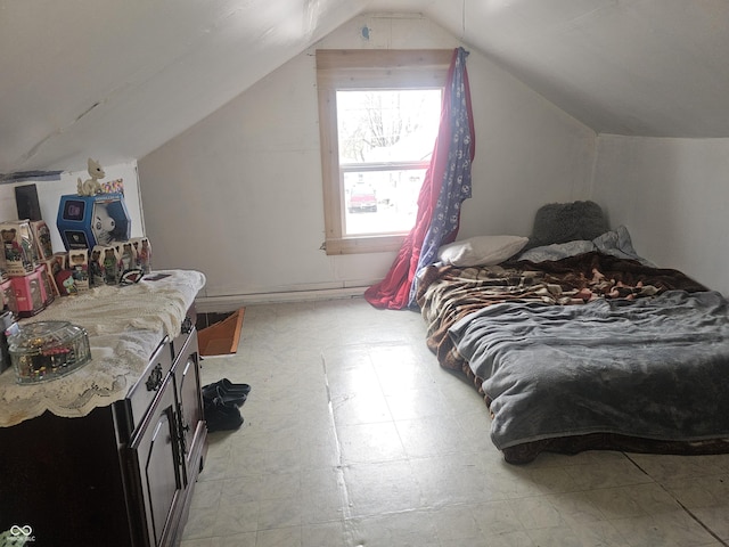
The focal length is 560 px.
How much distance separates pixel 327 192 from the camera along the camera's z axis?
4047 millimetres

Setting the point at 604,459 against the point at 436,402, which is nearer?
the point at 604,459

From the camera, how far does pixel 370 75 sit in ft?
12.8

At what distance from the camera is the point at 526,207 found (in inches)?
170

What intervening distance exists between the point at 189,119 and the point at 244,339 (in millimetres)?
1371

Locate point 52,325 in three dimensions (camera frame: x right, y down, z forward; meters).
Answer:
(-0.77, 0.13, 1.37)

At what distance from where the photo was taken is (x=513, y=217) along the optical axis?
432 cm

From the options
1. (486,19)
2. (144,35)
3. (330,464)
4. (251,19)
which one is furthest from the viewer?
(486,19)

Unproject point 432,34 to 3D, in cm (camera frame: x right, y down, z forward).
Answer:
(48, -168, 391)

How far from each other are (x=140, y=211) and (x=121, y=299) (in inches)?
83.8

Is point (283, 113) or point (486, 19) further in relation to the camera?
point (283, 113)

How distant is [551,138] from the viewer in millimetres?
4215

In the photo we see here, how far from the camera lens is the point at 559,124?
4195mm

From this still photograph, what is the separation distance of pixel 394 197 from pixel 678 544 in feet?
9.70

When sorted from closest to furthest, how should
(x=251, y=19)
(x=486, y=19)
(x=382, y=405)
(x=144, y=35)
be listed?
(x=144, y=35), (x=251, y=19), (x=382, y=405), (x=486, y=19)

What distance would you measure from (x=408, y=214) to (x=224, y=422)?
7.67 feet

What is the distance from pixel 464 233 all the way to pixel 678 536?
2.75m

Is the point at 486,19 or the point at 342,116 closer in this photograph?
the point at 486,19

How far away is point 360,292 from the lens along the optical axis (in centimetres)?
426

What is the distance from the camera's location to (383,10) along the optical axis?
3.78 metres

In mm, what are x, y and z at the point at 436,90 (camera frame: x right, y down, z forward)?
(530, -1339, 4070)

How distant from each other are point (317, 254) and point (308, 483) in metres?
2.26

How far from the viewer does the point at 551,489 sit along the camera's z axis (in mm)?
2037
